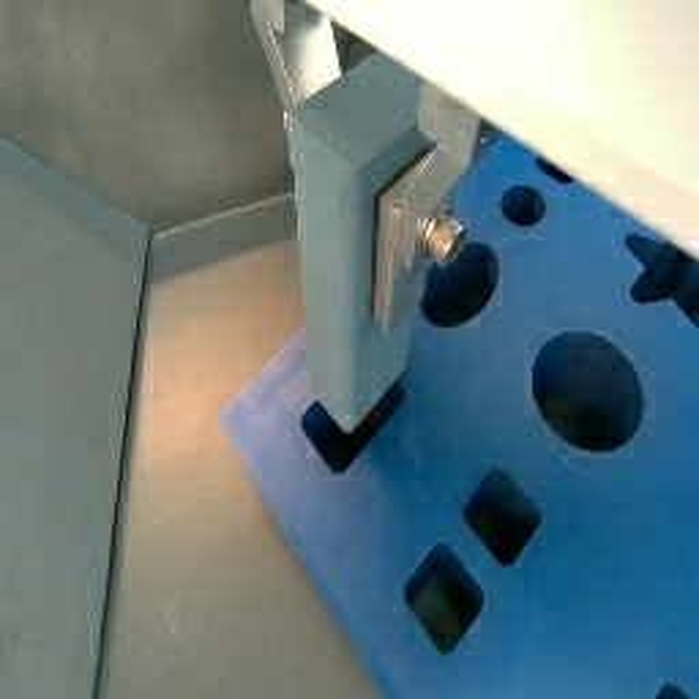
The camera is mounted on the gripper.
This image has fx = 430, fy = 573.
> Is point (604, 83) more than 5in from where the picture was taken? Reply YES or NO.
NO
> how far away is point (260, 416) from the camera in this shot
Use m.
0.197m
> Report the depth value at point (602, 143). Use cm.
6.2cm
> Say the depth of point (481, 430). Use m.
0.178m
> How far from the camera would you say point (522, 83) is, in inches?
2.6in
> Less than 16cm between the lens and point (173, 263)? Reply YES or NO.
NO
